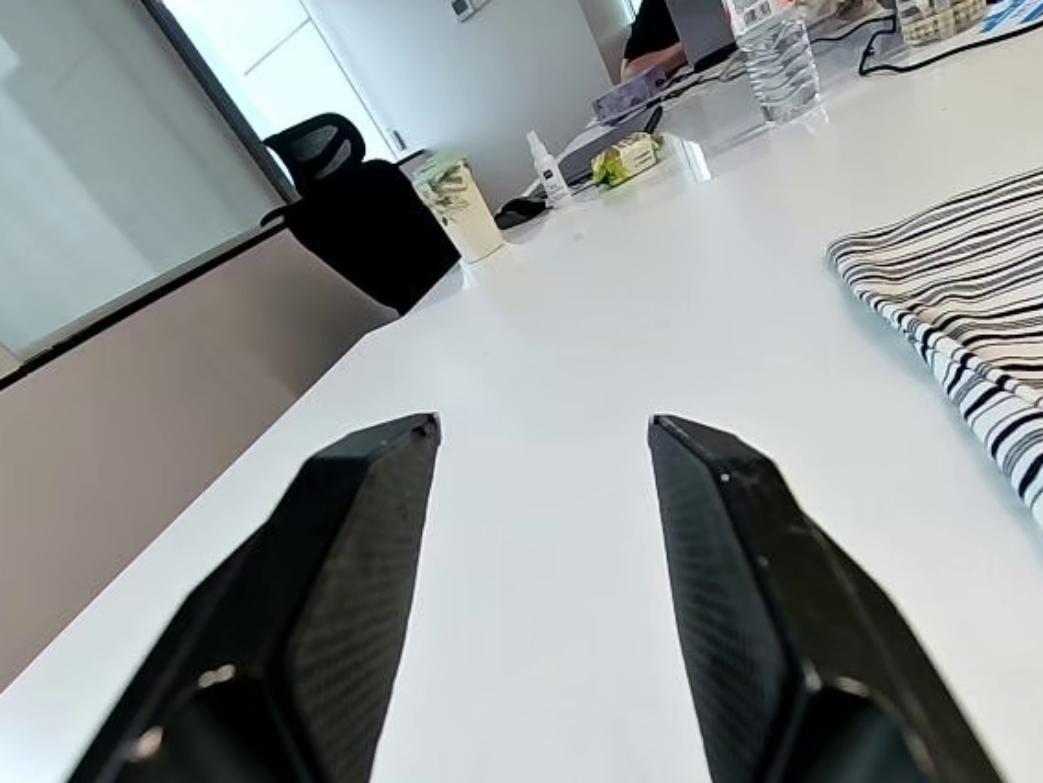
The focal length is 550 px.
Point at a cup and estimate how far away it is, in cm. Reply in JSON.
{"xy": [450, 190], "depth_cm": 81.8}
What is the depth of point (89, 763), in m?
0.046
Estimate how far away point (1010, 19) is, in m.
0.520
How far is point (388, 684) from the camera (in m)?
0.075
